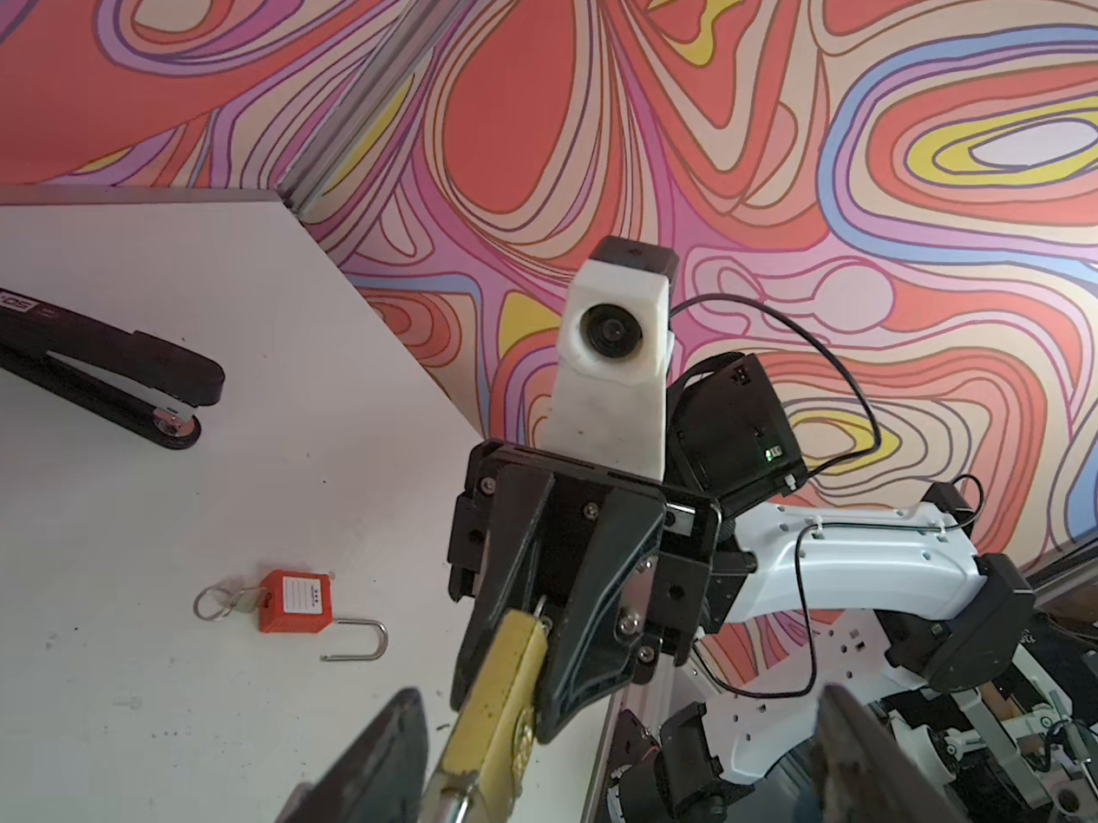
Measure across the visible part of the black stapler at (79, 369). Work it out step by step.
True size ~ 6.0 cm
Edge pixels: (66, 398), (102, 323)
Size in pixels = sqrt((102 - 66)**2 + (398 - 323)**2) = 83 px
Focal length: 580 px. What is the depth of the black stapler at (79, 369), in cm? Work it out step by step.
Depth = focal length * true size / size in pixels = 580 * 6.0 / 83 = 41.9 cm
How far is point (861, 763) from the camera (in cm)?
7.3
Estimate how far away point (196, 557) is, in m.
0.429
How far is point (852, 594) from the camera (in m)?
0.383
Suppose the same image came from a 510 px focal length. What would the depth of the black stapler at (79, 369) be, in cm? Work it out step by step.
Depth = focal length * true size / size in pixels = 510 * 6.0 / 83 = 36.9 cm
